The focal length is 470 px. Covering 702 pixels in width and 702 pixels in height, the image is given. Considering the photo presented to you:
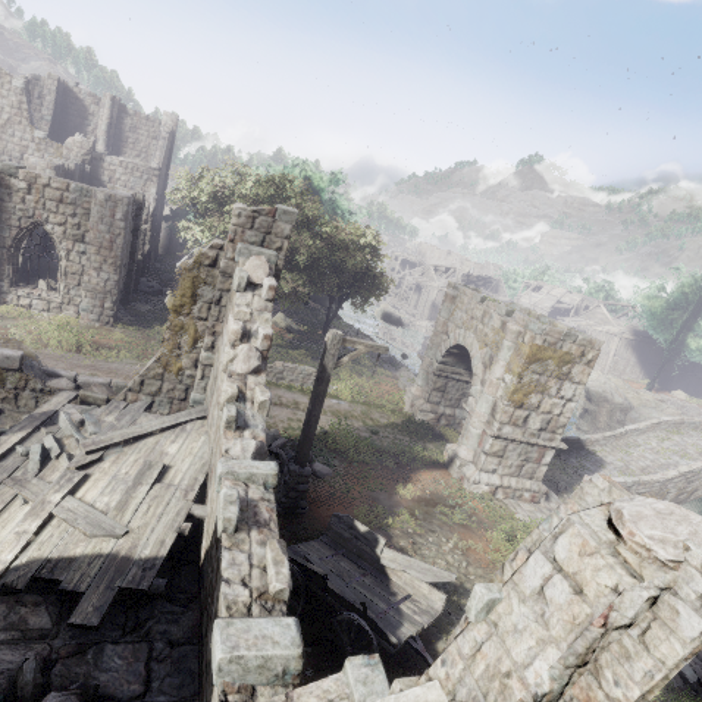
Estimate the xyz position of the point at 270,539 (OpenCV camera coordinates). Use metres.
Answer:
(-0.98, 2.33, 5.73)

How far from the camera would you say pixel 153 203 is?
34.5 metres

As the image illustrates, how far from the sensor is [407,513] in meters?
13.0

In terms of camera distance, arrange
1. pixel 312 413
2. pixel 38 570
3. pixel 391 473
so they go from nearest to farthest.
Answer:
pixel 38 570 < pixel 312 413 < pixel 391 473

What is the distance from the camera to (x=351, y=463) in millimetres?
15222

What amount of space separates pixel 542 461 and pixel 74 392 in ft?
46.4

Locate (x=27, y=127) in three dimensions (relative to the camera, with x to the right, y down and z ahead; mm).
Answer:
(-23194, -15981, 35233)

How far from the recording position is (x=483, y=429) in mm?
15760

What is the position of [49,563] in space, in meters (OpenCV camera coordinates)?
(-4.29, 3.04, 6.71)

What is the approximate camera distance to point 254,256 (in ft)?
31.9

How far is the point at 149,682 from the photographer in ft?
18.6

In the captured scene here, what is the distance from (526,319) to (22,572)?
45.0ft

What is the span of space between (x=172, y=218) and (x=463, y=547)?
5072cm

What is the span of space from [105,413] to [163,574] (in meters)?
4.02

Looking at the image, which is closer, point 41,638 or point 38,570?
point 41,638

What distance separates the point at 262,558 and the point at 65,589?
3092 millimetres

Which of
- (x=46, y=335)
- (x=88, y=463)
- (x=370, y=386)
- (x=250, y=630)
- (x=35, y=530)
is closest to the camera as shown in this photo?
(x=250, y=630)

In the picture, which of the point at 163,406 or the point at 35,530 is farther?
the point at 163,406

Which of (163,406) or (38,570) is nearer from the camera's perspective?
(38,570)

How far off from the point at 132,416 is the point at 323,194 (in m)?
35.8

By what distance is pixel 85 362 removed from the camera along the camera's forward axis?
57.7ft

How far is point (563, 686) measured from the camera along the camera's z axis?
2363 millimetres

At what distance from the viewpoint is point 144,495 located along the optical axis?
7.88m
